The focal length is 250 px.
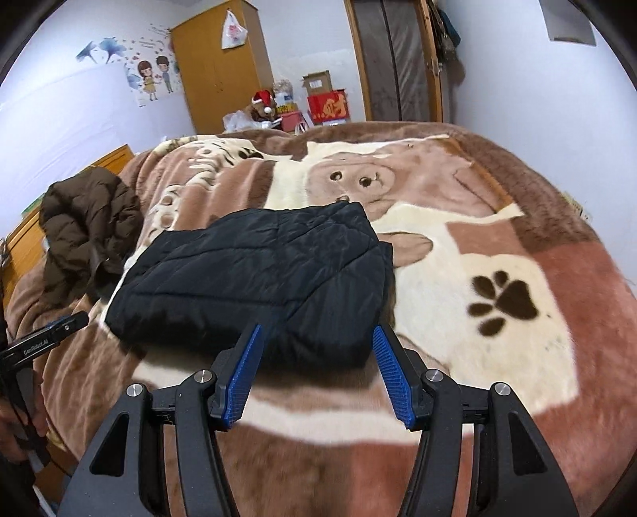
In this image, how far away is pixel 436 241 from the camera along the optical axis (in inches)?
16.36

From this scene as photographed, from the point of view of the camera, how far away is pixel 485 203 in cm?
46.2

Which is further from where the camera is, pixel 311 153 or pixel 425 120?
pixel 425 120

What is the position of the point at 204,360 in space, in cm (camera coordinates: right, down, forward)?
(-17.7, 14.8, 33.7)

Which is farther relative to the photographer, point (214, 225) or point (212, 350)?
point (214, 225)

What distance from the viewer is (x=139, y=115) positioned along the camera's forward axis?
1302mm

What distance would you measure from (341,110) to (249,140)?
1.752 meters

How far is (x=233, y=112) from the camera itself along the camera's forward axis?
1.910 m

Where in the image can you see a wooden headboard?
(24, 243)

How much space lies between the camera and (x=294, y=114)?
216.6 centimetres

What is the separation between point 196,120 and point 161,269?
2.402 meters

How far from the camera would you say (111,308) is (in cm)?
35.7

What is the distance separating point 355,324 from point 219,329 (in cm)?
15.9

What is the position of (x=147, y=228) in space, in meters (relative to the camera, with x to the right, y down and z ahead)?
(-0.530, -0.121, 0.631)

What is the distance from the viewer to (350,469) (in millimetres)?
192

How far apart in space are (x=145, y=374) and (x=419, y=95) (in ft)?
10.985

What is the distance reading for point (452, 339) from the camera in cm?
28.4

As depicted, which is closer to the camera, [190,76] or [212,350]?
[212,350]
